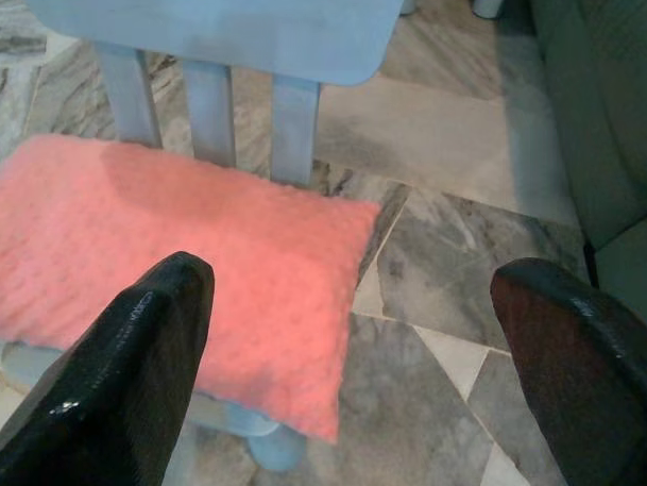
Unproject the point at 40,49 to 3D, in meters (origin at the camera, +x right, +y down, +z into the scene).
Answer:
(-0.684, -0.468, 1.030)

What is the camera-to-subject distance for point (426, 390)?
2.341 ft

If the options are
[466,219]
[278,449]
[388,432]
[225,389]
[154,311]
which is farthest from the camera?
[466,219]

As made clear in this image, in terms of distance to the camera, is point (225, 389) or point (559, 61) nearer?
point (225, 389)

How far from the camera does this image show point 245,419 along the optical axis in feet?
1.321

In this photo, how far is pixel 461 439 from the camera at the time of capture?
0.681 meters

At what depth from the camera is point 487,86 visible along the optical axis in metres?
1.041

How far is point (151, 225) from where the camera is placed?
393 millimetres

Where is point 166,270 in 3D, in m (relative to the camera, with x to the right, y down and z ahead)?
(-0.031, 0.006, 0.085)

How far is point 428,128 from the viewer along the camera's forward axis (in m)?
0.970

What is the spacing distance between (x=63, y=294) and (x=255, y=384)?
0.186 m

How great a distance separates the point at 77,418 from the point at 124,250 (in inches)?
14.19

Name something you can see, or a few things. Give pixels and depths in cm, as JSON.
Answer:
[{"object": "pillow", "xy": [250, 280], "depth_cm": 37.6}]

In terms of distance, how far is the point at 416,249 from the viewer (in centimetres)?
83.6

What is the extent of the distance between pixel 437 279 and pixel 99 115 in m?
0.804

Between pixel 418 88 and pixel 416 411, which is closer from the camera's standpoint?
pixel 416 411

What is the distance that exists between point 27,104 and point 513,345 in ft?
3.785

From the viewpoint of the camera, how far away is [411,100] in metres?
1.006
